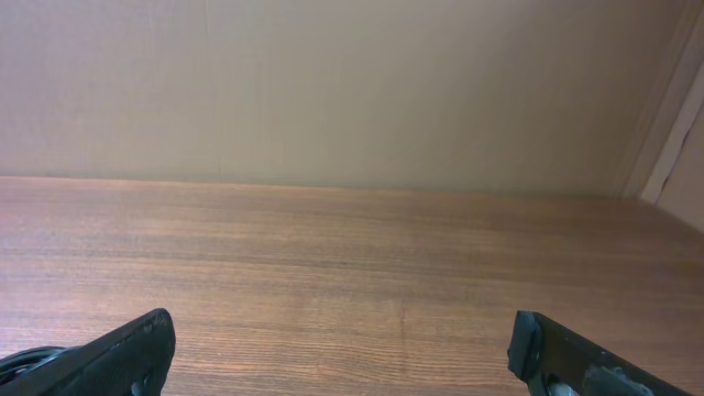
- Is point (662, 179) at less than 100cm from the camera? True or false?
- True
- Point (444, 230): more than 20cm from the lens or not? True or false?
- True
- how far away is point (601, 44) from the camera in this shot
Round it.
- ~54cm
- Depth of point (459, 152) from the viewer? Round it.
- ~61cm
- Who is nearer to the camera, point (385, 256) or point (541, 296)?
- Point (541, 296)
